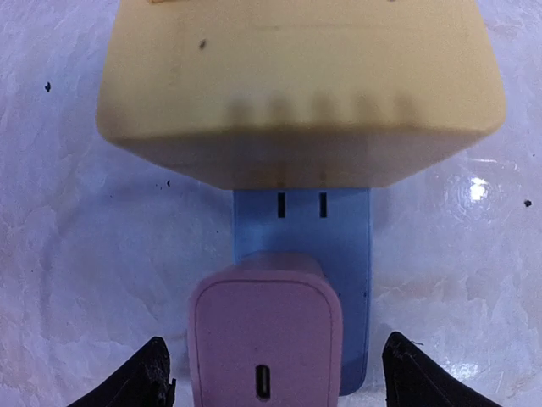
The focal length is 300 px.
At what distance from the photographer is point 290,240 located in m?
0.091

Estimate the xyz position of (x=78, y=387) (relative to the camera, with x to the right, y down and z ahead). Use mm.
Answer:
(-109, 103, 121)

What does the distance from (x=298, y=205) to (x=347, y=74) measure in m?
0.060

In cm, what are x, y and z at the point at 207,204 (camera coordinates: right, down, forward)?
(-2.7, 0.0, 12.2)

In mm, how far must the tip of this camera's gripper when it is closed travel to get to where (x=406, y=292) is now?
58

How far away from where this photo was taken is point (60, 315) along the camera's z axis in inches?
4.95

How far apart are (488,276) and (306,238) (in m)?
0.090

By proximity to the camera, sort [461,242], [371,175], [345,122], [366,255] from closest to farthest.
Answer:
[345,122], [371,175], [366,255], [461,242]

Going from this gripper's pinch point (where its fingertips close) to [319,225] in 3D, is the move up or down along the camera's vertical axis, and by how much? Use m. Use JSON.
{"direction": "up", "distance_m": 0.044}

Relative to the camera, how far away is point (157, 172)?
0.126 m

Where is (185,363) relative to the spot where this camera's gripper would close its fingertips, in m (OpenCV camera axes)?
(-0.039, 0.018, 0.019)

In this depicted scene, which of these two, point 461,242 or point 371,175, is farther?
point 461,242

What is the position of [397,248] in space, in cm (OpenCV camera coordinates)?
(5.1, 1.8, 11.3)

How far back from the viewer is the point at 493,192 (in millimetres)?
110

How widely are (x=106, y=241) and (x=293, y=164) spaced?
0.362 feet

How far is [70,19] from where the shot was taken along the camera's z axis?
0.144 meters

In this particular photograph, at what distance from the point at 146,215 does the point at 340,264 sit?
8.5 centimetres

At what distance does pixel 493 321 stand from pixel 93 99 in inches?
8.97

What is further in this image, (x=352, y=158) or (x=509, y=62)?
(x=509, y=62)

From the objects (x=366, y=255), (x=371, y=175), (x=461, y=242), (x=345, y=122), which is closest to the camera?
(x=345, y=122)

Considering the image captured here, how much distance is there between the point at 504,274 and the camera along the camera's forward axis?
0.347ft

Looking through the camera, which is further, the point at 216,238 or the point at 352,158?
the point at 216,238

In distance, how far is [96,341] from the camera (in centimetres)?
12.2

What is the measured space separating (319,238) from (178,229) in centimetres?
6.3

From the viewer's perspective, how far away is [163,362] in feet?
0.254

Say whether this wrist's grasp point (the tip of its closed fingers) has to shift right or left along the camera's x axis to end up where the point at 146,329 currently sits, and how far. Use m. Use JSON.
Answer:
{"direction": "left", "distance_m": 0.058}

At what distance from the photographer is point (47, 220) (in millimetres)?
131
